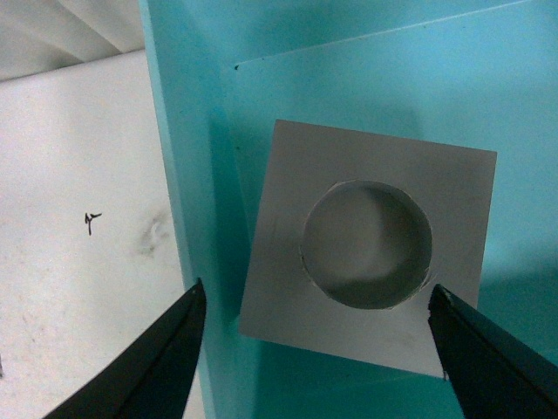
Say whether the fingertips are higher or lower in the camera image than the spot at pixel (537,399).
higher
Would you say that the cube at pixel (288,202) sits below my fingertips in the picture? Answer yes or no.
no
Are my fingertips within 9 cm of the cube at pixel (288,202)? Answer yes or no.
yes
